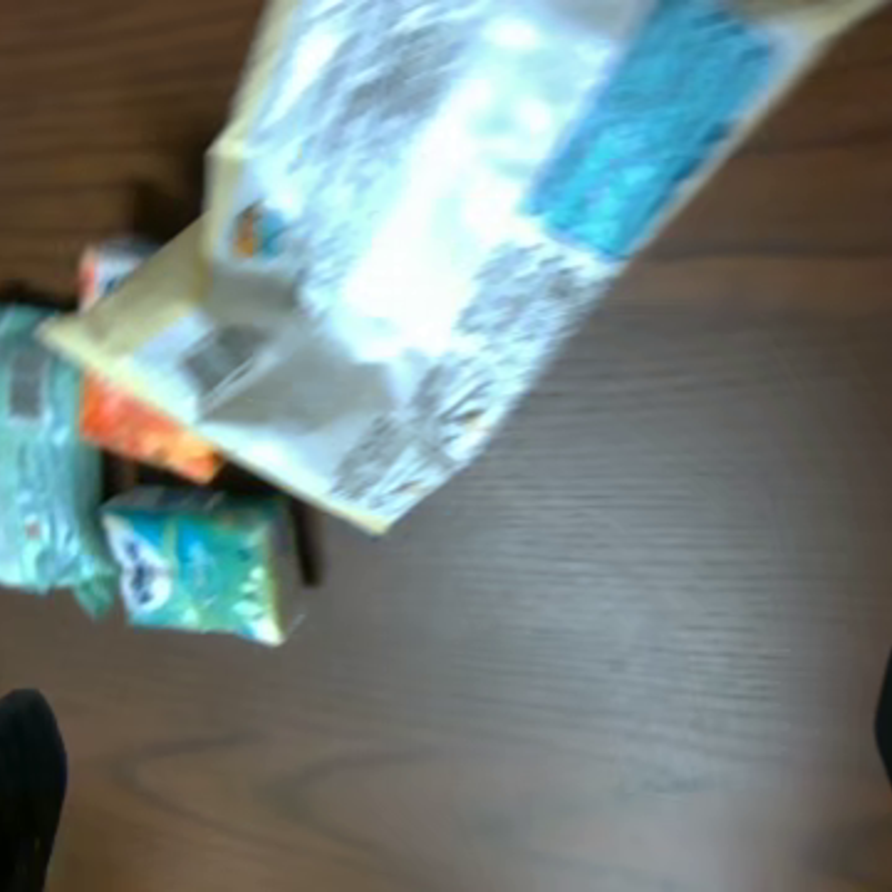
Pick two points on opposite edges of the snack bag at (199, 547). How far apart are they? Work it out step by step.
True span ≈ 5.4 cm
Edge pixels: (195, 631), (203, 490)
Span in pixels = √((203 − 195)² + (631 − 490)²) = 141 px
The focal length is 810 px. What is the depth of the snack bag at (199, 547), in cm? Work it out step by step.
Distance = focal length × true span ÷ span in pixels = 810 × 5.4 ÷ 141 = 31.0 cm
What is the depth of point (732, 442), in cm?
24.9
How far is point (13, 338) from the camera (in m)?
0.290
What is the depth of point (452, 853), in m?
0.362
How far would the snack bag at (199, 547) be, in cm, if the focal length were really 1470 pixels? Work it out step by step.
Distance = focal length × true span ÷ span in pixels = 1470 × 5.4 ÷ 141 = 56.3 cm
